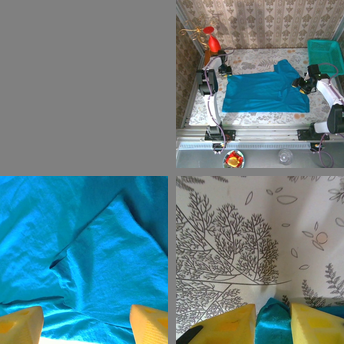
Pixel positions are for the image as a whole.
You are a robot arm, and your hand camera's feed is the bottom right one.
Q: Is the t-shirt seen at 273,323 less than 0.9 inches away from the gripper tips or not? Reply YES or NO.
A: YES
